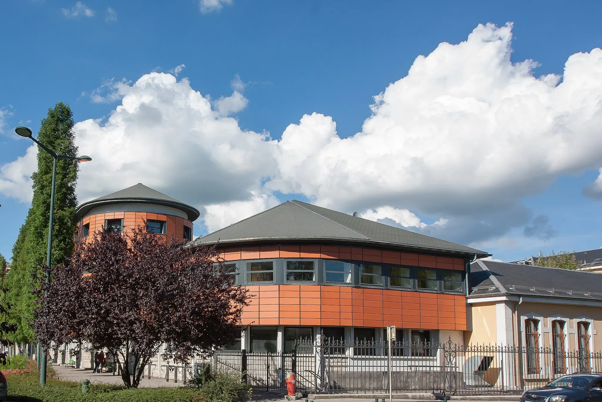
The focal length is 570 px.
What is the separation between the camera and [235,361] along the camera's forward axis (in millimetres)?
25078

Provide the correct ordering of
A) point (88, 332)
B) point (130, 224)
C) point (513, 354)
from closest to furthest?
point (88, 332) → point (513, 354) → point (130, 224)

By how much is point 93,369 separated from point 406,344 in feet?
71.5

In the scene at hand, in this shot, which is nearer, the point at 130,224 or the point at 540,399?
the point at 540,399

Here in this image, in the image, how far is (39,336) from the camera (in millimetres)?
17344

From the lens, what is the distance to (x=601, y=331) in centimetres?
3108

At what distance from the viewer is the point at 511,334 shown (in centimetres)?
2752

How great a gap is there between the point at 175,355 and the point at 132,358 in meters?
17.9

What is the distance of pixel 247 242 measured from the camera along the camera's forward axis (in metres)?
26.0

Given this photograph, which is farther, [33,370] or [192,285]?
[33,370]

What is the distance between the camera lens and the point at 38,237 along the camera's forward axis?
1384 inches

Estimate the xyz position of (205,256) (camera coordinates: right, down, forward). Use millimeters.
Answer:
(-3170, 1840, 18812)

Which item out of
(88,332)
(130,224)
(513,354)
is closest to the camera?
(88,332)

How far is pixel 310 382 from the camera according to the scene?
2305 cm

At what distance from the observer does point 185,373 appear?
2692 cm

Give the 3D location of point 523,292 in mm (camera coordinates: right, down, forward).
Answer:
(11030, 4515, 28172)

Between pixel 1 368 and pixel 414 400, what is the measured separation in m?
20.9

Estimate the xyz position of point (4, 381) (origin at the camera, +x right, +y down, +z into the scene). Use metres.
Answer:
(-8.50, 5.18, 16.33)

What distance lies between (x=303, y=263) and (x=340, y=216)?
7601mm

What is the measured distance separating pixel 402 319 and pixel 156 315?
45.2 feet

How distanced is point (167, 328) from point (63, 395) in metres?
3.35

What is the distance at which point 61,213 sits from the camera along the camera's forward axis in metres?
35.9

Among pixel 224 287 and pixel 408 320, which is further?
pixel 408 320
